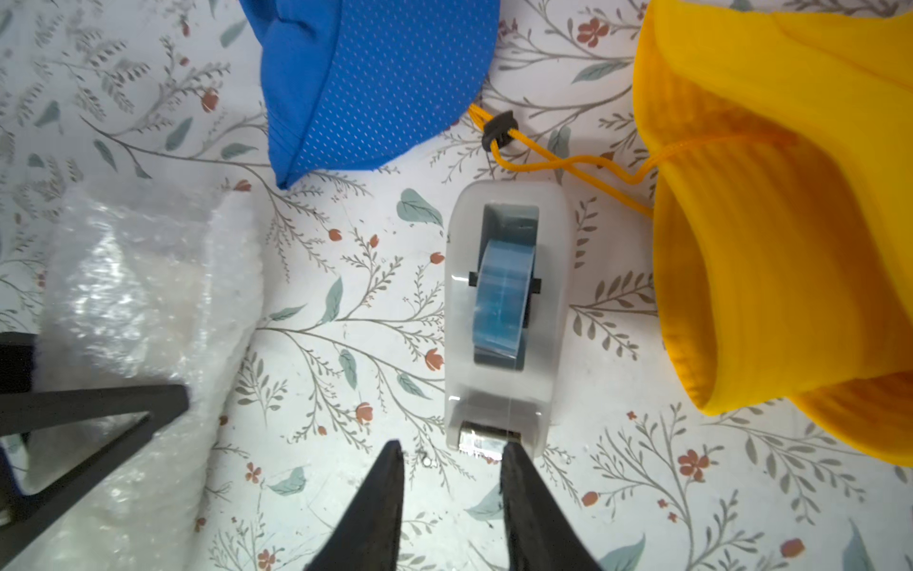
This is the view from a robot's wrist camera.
Question: so is the white tape dispenser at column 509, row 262 left of the tool tip or what
Yes or no?
Answer: No.

Question: In this wrist-cam shot, is the blue cloth at column 372, row 72 on the left or the right side of the fingers?
Answer: Left.

Question: How far does the hand need to go straight ahead to be even with the blue cloth at column 372, row 72? Round it.
Answer: ~6 inches.

Question: Guess how far the white tape dispenser is from the lens. Round it.
Answer: ~5 inches.

Question: Estimate the gripper-frame move that brings the fingertips to the bubble wrap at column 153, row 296. Round it.
Answer: Left by 6 inches / up by 1 inch / forward by 3 inches.

Question: wrist camera: gripper needs up or down to point at the blue cloth at column 372, row 72?
Answer: Up.

